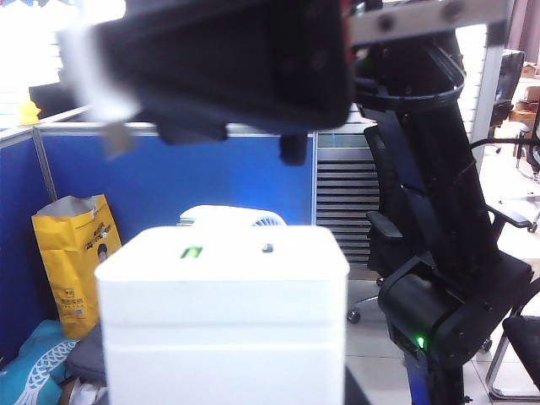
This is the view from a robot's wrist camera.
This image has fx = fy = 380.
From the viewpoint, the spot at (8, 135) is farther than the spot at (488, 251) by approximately 0.441 metres.
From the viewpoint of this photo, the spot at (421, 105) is 0.246 metres away.
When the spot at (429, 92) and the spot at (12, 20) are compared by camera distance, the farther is the spot at (12, 20).
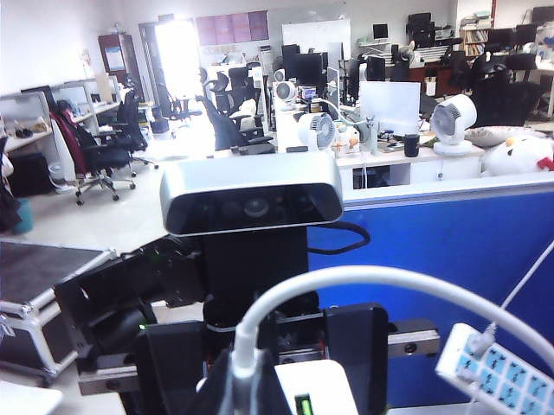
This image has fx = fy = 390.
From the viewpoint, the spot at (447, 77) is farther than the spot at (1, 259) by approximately 2.346 metres.
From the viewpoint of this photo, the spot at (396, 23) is 4.894 metres away.
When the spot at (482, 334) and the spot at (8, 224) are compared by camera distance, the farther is the spot at (8, 224).
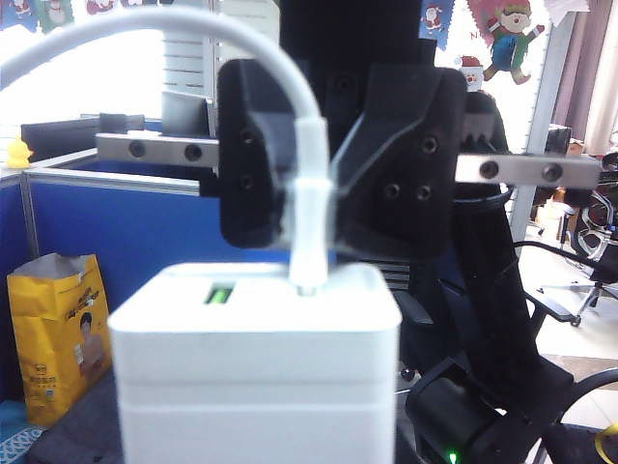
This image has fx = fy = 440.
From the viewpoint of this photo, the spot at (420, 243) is 0.135 metres away.
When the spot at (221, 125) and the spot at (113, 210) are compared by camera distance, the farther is the spot at (113, 210).
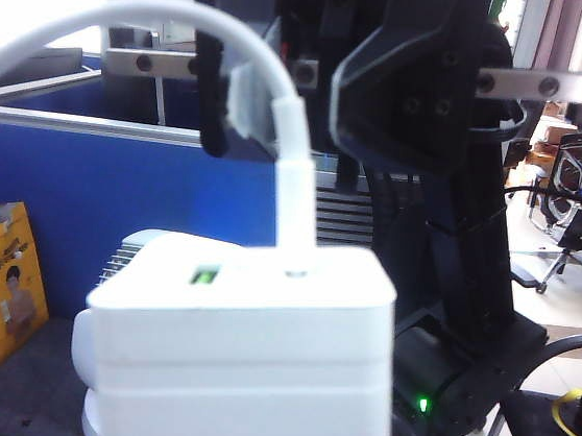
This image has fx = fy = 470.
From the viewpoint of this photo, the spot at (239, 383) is 0.073 metres away.
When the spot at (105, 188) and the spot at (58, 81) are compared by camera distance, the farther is the spot at (58, 81).
